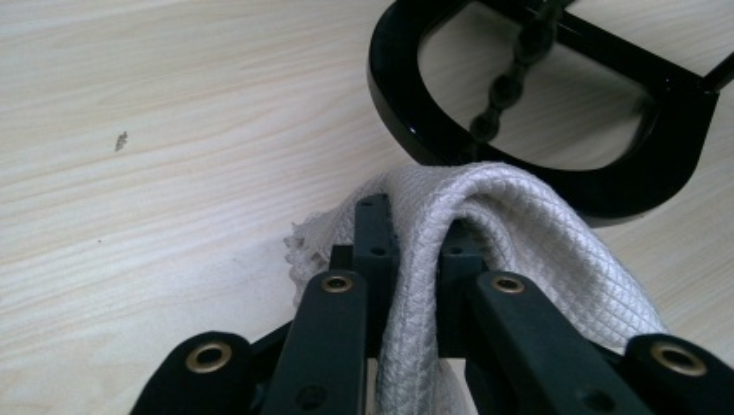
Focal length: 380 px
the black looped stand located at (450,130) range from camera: 262 millimeters
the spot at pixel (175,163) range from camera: 239 millimeters
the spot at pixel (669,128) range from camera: 286 millimeters
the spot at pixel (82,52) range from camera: 278 millimeters
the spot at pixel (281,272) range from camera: 213 millimeters
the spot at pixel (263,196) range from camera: 235 millimeters
